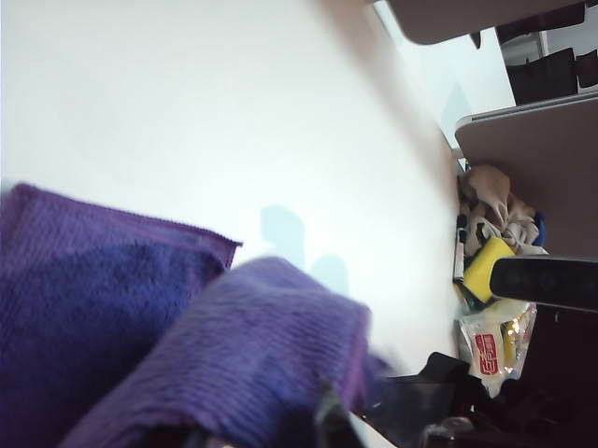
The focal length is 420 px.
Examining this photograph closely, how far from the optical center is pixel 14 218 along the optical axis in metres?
0.17

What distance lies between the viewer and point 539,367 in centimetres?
21.7

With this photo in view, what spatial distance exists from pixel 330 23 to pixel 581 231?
76.0cm

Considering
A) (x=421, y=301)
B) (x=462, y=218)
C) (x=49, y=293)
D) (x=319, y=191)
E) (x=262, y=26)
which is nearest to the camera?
(x=49, y=293)

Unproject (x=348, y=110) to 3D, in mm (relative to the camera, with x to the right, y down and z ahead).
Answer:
(44, -123, 456)

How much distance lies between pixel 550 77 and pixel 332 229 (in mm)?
2883

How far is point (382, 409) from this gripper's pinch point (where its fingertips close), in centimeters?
13.3

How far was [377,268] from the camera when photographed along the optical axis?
0.49 m

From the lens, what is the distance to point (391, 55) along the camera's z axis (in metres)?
0.58

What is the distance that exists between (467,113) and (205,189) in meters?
0.84

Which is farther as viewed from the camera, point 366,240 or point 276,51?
point 366,240

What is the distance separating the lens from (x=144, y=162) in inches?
9.32

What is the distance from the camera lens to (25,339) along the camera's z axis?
170 mm

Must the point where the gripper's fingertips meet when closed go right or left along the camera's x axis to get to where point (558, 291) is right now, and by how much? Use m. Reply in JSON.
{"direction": "right", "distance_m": 0.133}

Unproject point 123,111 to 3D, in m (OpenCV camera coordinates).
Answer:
(-0.098, -0.061, 0.228)

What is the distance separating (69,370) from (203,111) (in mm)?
169

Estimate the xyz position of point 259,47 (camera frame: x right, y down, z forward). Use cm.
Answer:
(-3.7, -13.9, 33.2)

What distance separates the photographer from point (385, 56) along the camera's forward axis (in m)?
0.56

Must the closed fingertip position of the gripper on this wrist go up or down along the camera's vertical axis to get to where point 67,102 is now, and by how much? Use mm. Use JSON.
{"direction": "up", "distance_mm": 97}

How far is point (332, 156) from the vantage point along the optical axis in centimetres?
41.9

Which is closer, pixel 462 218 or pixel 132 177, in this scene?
pixel 132 177

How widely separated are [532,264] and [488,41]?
4.136 feet

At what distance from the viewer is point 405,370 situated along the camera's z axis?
531 millimetres

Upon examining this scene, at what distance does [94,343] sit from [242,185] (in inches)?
5.75

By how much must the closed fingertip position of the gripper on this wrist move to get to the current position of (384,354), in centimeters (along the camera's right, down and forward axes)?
(9.7, 10.9, 38.8)

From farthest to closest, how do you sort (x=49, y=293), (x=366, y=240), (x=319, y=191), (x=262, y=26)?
(x=366, y=240), (x=319, y=191), (x=262, y=26), (x=49, y=293)

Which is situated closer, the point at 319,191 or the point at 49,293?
the point at 49,293
